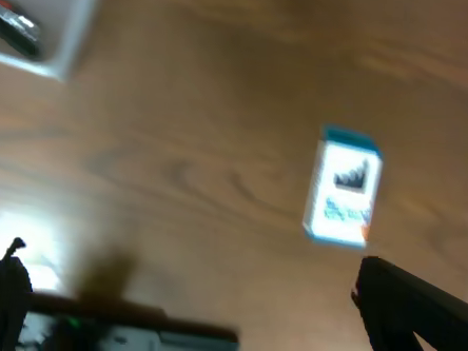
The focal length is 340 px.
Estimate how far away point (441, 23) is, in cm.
49.1
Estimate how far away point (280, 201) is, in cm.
44.8
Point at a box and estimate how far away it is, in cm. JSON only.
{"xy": [348, 162], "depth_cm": 44.2}
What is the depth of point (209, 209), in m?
0.43
